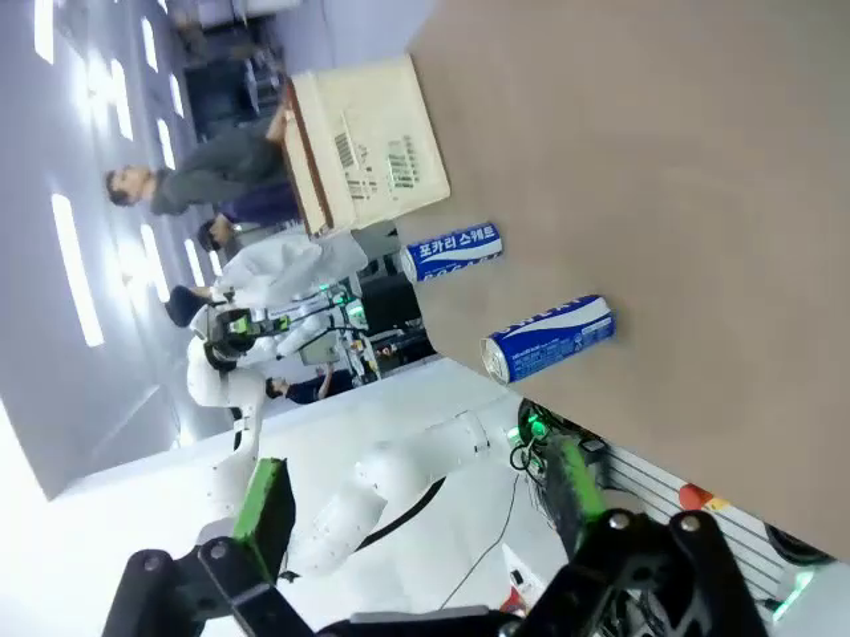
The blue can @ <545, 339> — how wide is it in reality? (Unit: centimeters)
about 5.1 cm
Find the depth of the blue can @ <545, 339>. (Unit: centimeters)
about 44.6 cm
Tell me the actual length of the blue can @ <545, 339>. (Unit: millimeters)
about 142 mm
